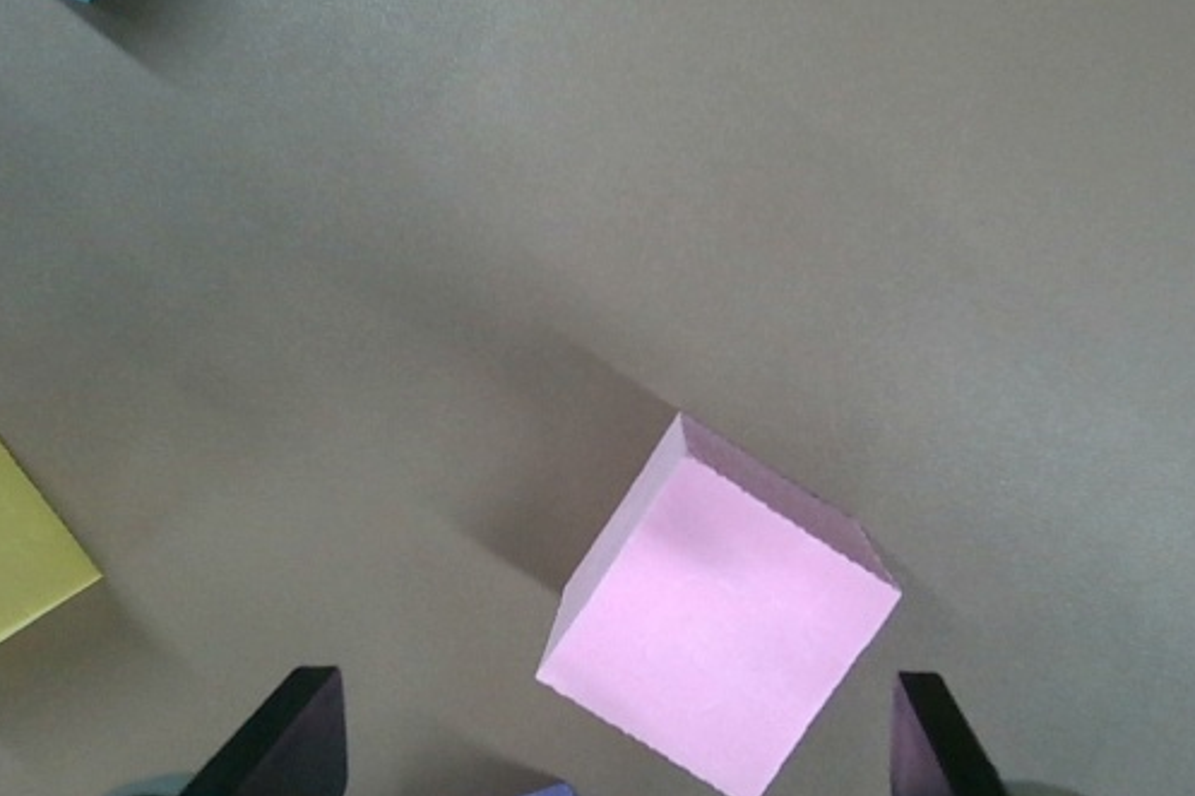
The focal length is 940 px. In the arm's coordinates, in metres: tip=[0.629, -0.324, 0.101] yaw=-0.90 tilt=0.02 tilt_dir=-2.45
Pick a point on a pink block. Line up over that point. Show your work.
Pink block: pixel (729, 595)
Where the gripper would land: (630, 623)
Error right in the image: about 0.023 m
Error up in the image: about 0.006 m
Image right, in the arm's axes = (cos(yaw), sin(yaw)) = (cos(-0.90), sin(-0.90)) = (0.622, -0.783)
Image up, in the arm's axes = (-sin(yaw), cos(yaw)) = (0.783, 0.622)
Move = error right * image right + error up * image up = 0.023 * (0.622, -0.783) + 0.006 * (0.783, 0.622) = (0.019, -0.014) m
Goal = tip + move = (0.629, -0.324) + (0.019, -0.014) = (0.648, -0.338) m
Distance to move = sqrt(0.019^2 + (-0.014)^2) = 0.024 m
Already lined up (within 0.02 m)? 0.024 >= 0.02, so no
